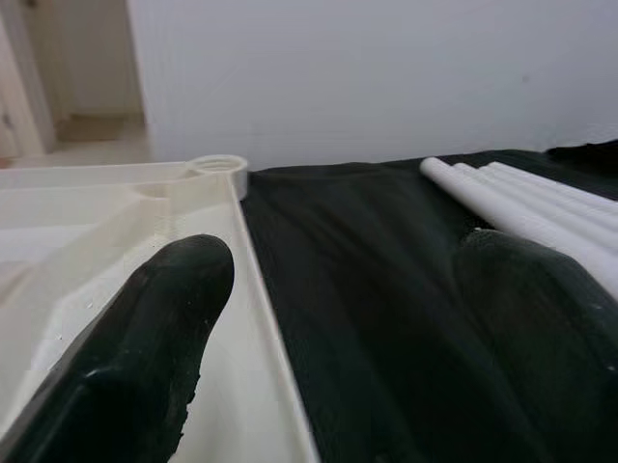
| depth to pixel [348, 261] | 0.28 m. |
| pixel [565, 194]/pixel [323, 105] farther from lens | Pixel [323, 105]. |
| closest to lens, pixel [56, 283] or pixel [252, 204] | Pixel [56, 283]. |
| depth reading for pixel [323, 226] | 0.33 m. |
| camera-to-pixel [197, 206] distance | 0.34 m. |
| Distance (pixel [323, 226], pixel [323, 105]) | 0.27 m. |
